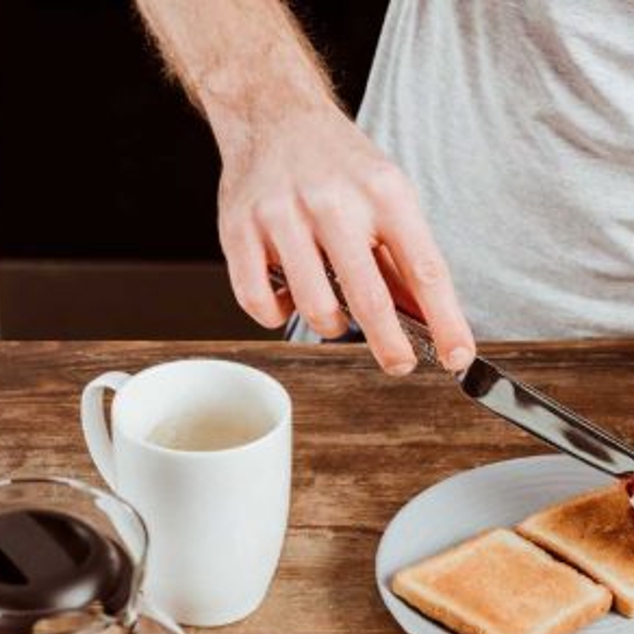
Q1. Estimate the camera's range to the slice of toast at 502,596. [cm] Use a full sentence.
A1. The slice of toast at 502,596 appears at a camera distance of 125.5 cm.

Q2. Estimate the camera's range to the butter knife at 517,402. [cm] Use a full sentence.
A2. The butter knife at 517,402 appears at a camera distance of 133.9 cm.

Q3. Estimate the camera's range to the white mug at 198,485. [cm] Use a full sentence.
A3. The white mug at 198,485 appears at a camera distance of 119.4 cm.

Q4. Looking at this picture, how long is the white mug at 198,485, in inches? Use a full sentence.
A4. Lengthwise, the white mug at 198,485 comes in at around 5.1 in.

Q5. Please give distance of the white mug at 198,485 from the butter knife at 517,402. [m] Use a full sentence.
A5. The direct distance between the white mug at 198,485 and the butter knife at 517,402 works out to 0.218 m.

